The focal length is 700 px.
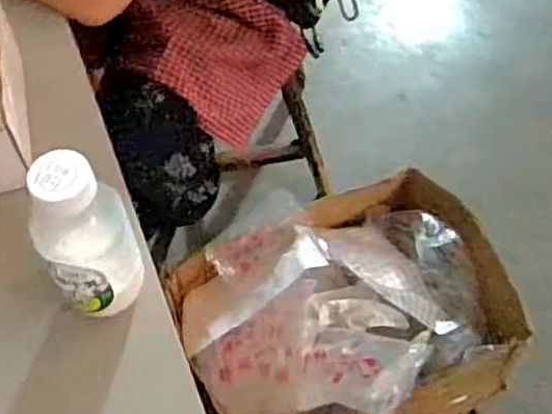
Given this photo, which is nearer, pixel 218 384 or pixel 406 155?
pixel 218 384

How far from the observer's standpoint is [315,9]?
3.495ft

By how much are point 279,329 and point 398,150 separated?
94.1 cm

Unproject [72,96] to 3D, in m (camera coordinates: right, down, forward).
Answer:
(-0.199, -0.108, 0.670)

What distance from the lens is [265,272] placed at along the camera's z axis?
989 mm

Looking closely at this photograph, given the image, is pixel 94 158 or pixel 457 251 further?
pixel 457 251

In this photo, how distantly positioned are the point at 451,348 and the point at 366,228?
0.207 metres

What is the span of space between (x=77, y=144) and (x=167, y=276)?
1.306 ft

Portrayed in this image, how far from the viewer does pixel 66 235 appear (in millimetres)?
448

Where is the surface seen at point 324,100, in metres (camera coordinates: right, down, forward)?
(0.124, -0.277, 1.836)

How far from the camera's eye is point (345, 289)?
102.2 centimetres

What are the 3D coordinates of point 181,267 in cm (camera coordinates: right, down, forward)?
(-13.5, 8.6, 99.4)

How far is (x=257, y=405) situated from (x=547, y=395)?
491 millimetres

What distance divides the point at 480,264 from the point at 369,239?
0.509 ft

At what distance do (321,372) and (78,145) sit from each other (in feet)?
1.612

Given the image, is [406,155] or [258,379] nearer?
[258,379]

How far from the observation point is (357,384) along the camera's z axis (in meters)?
0.887

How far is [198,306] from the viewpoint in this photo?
39.01 inches

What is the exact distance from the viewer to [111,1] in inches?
28.01

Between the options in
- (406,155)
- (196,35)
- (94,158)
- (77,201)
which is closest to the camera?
(77,201)

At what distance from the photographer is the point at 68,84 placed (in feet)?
2.230

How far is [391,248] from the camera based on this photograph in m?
1.034

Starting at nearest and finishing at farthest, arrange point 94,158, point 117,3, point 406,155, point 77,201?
point 77,201, point 94,158, point 117,3, point 406,155
